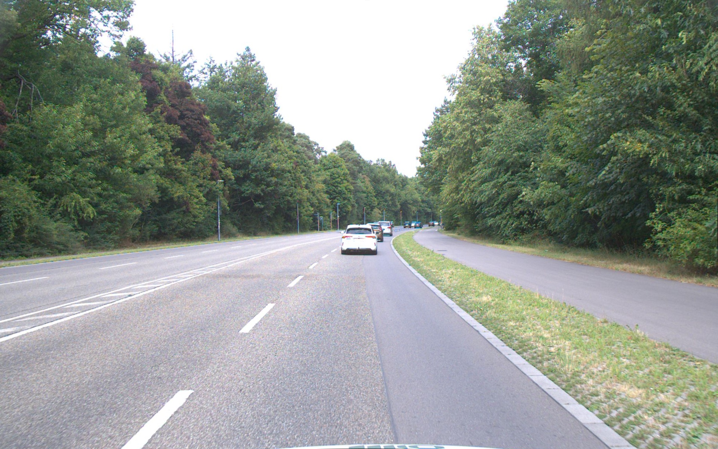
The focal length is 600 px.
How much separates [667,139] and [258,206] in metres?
56.0

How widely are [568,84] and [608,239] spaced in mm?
10180

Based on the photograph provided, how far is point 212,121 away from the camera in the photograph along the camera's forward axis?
6703 centimetres

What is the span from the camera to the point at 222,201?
202 ft

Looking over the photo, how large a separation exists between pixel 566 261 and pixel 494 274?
5.88 m

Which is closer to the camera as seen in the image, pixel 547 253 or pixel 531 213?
pixel 547 253

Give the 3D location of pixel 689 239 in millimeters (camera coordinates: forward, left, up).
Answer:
(14570, -7834, -424)

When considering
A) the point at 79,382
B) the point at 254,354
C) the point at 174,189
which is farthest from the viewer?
the point at 174,189

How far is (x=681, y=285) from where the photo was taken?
1312cm

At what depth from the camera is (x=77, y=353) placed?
6.99m

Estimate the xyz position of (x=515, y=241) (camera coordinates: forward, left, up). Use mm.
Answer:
(36809, -9148, -1232)

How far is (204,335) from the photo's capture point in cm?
810

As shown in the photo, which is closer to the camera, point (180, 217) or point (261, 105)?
point (180, 217)

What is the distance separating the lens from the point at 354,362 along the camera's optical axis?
21.7ft

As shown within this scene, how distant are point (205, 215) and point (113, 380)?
48.8 meters

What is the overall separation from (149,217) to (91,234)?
32.2 feet

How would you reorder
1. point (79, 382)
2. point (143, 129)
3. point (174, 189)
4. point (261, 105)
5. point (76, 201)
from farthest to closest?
point (261, 105)
point (174, 189)
point (143, 129)
point (76, 201)
point (79, 382)

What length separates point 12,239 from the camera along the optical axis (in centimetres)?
2657

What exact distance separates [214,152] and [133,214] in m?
25.7

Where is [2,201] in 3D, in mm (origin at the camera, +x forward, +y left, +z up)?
(26443, 15864, 823)

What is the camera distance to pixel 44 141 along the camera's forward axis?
32124 millimetres

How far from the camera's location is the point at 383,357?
269 inches
